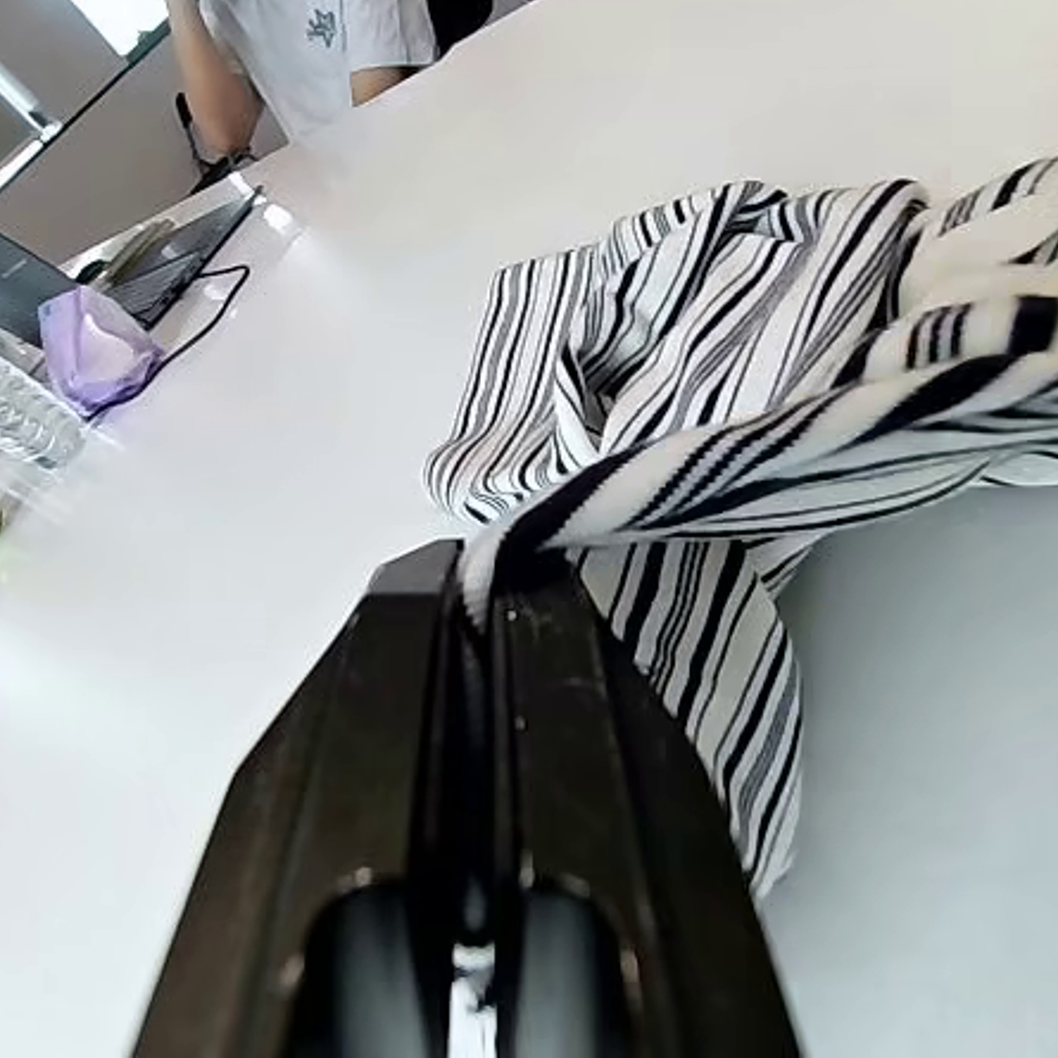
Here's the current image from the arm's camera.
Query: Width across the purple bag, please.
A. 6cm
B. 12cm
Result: B. 12cm
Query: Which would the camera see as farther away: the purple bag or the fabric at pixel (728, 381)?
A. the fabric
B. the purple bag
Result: B. the purple bag
